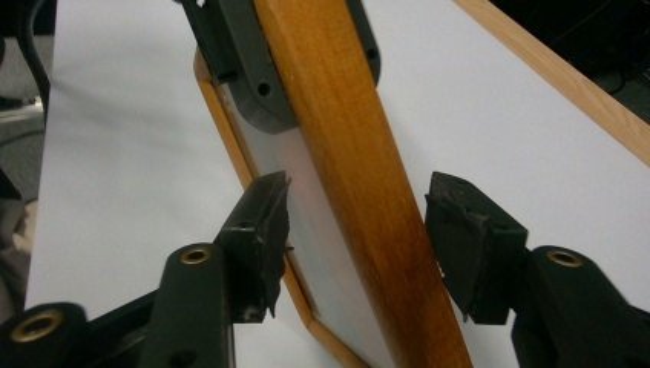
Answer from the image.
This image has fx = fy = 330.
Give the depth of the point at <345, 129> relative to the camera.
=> 76 mm.
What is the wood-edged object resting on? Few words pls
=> a white surface
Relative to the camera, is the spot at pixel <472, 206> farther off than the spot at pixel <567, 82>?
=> Nope.
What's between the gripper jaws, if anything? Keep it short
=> a wood-edged object
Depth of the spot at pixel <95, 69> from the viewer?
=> 338 mm.
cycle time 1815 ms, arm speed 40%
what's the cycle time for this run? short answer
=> 1815 ms
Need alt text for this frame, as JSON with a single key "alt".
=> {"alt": "Wrist camera view of two dark gripper jaws on either side of a wood-edged object with a dark plastic piece, over a white surface"}
